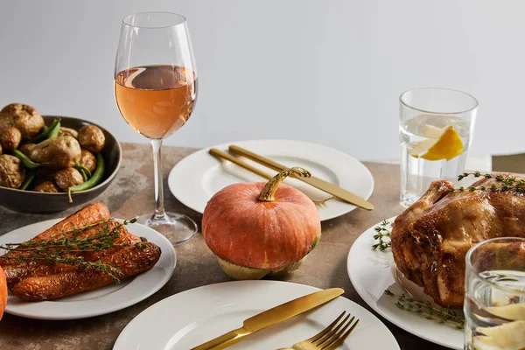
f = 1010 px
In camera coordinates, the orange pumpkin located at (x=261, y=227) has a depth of 0.956 metres.
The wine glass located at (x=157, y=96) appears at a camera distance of 1.024 metres.
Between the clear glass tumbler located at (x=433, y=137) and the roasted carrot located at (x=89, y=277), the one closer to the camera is the roasted carrot.
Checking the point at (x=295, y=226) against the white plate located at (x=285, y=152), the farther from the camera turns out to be the white plate located at (x=285, y=152).
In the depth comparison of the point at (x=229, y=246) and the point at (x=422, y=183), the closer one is the point at (x=229, y=246).
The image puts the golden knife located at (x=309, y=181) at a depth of 1.162 metres.
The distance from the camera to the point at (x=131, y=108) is 1.033 metres.
